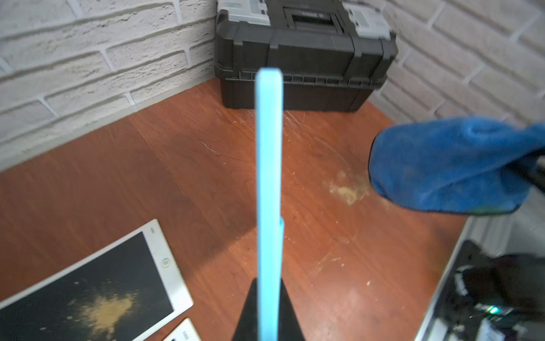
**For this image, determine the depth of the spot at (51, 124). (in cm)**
About 39.2 centimetres

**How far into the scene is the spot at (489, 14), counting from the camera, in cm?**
About 38.3 centimetres

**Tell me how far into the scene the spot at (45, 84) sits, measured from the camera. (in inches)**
About 13.8 inches

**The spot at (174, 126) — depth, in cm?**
About 45.3 centimetres

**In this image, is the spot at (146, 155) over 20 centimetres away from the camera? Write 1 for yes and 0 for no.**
1

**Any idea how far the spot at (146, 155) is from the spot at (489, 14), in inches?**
About 29.6 inches

